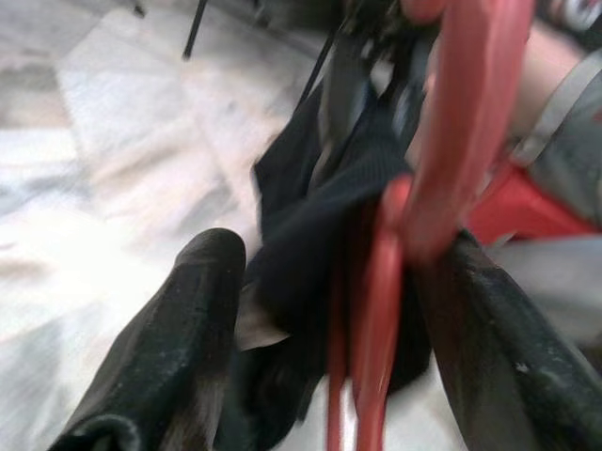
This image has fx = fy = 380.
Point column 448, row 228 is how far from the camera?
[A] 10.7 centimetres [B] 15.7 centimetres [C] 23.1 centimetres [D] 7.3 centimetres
D
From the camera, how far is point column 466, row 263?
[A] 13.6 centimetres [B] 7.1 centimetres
B
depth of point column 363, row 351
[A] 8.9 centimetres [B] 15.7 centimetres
A
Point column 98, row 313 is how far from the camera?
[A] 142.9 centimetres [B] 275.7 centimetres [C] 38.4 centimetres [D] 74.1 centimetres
D
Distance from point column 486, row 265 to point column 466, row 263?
0.4 centimetres.
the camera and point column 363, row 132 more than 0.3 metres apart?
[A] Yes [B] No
B
